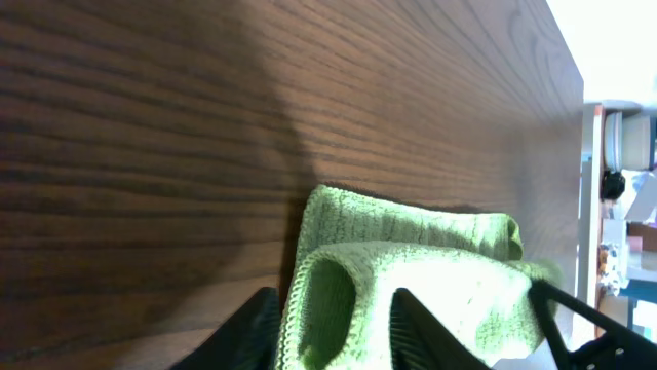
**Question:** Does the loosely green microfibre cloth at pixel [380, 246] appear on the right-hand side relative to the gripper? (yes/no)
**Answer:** yes

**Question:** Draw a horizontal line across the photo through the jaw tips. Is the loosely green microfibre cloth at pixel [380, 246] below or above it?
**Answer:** above

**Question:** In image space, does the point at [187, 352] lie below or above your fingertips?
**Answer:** below

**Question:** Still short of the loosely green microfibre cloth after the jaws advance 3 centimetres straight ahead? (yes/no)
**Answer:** yes

